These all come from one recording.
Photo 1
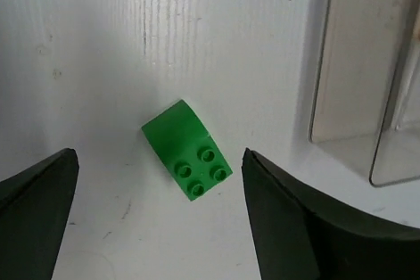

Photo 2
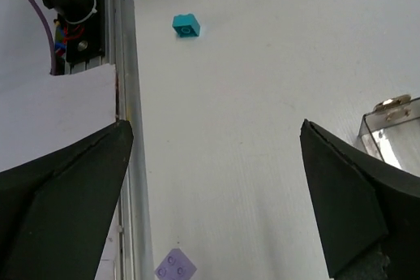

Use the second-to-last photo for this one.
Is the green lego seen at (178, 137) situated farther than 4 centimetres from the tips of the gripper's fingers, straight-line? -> yes
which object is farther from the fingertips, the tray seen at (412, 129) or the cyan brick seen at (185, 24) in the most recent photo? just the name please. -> the cyan brick
